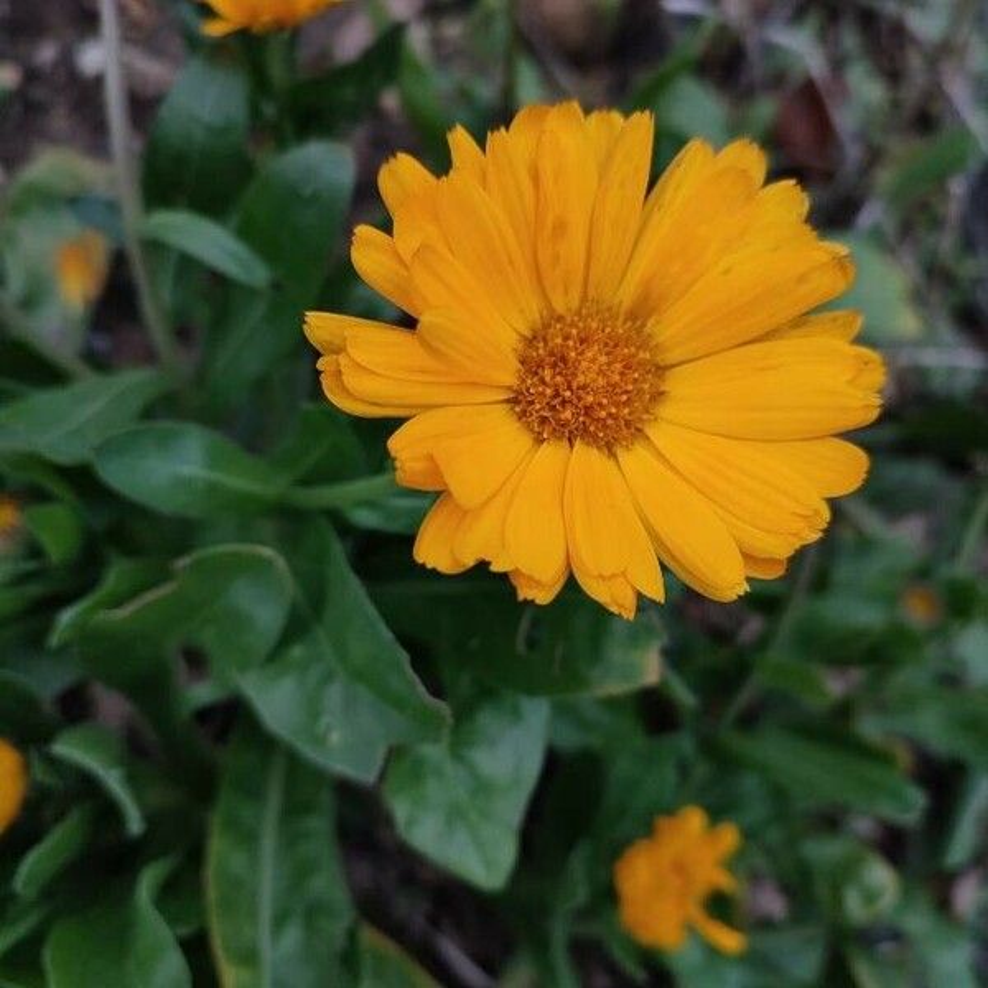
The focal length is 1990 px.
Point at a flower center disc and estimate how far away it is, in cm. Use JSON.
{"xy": [588, 377], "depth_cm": 21.1}
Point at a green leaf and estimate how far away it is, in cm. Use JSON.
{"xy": [527, 638], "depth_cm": 23.5}
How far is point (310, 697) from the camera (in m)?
0.231
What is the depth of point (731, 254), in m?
0.201
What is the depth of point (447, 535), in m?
0.188
